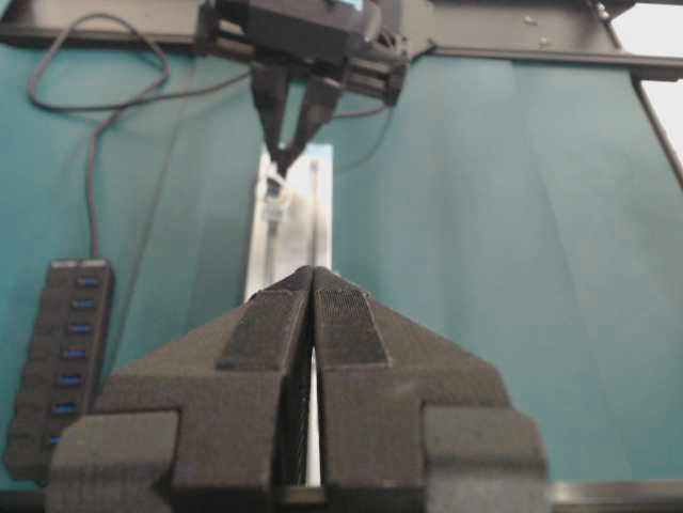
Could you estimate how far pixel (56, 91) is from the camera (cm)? 68.7
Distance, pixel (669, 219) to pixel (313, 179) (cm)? 31.1
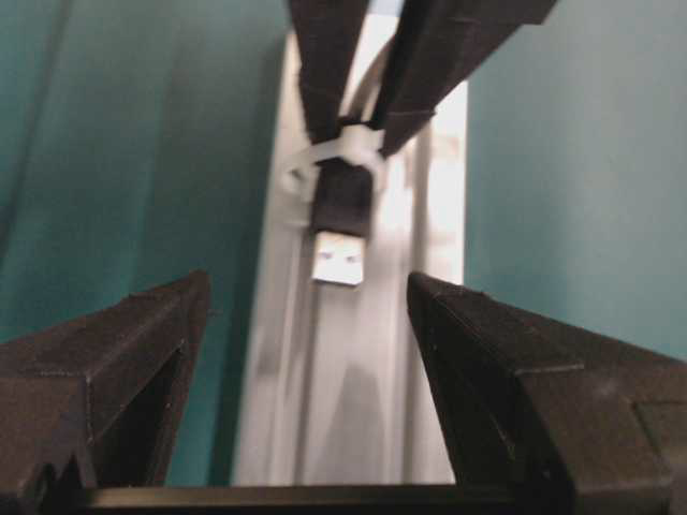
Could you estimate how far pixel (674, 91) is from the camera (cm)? 25.1
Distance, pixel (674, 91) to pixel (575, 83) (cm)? 3.7
